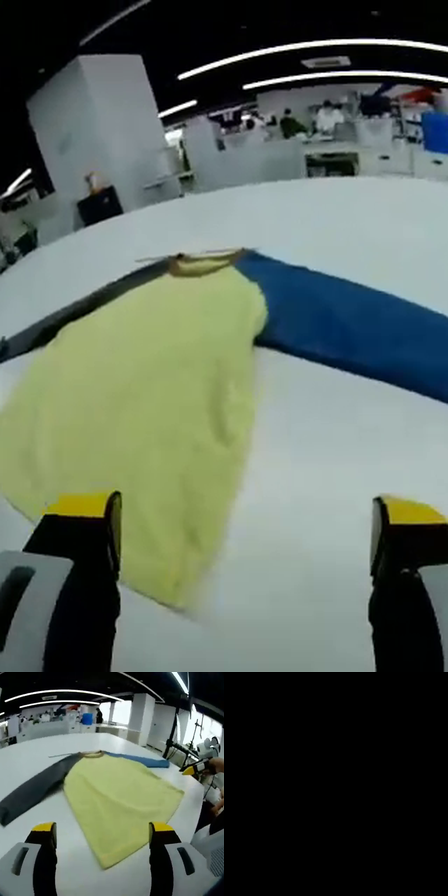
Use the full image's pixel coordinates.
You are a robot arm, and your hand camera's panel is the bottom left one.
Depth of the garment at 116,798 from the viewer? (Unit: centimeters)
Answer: 25.4 centimeters.
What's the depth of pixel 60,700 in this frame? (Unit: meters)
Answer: 3.729 meters.
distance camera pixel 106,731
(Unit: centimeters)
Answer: 313.8 centimeters.
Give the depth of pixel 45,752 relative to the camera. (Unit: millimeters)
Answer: 426 millimeters.
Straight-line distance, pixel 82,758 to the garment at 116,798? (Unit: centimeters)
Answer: 25.0 centimeters.
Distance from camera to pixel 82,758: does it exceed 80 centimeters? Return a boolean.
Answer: False
